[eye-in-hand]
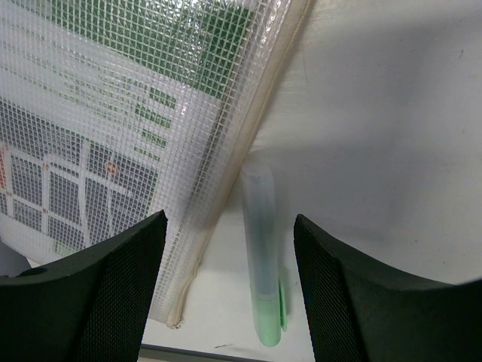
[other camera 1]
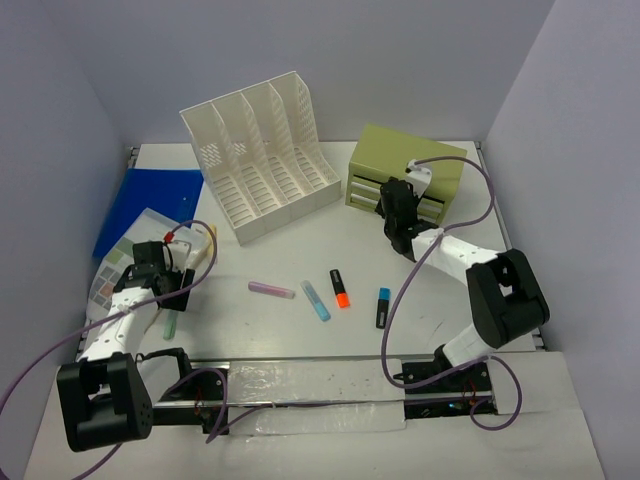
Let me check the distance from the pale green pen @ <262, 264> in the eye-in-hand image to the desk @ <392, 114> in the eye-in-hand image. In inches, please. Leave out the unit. 3.8
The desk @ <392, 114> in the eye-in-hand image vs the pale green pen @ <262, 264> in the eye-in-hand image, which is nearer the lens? desk
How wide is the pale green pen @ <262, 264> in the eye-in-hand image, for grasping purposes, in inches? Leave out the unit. 0.7
